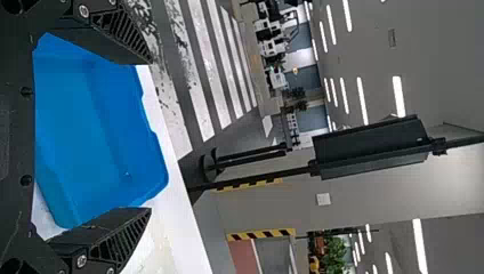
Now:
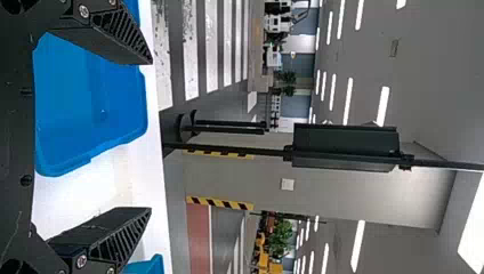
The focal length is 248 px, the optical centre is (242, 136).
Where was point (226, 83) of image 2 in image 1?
[238, 115]
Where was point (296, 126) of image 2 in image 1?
[314, 139]
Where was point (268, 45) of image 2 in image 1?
[269, 68]
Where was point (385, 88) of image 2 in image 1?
[395, 78]
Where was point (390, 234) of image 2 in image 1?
[453, 227]
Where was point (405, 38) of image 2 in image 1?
[400, 25]
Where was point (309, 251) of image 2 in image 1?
[370, 265]
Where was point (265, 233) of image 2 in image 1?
[317, 256]
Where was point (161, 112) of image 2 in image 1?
[182, 159]
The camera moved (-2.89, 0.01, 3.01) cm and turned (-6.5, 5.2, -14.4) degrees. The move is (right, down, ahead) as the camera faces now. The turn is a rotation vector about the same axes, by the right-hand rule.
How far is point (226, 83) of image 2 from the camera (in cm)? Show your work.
Same point in image 1: (238, 115)
Lens distortion: small
Without the rotation = (238, 115) rotated by (6.5, -5.2, 14.4) degrees = (224, 83)
Shift in x = 224 − 226 = -2 px, too small to triangulate
Depth by eye ≈ 448.1 cm
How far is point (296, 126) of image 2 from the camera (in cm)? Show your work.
Same point in image 1: (314, 139)
Lens distortion: small
Without the rotation = (314, 139) rotated by (6.5, -5.2, 14.4) degrees = (291, 126)
Shift in x = 291 − 296 = -5 px, too small to triangulate
Depth by eye ≈ 179.9 cm
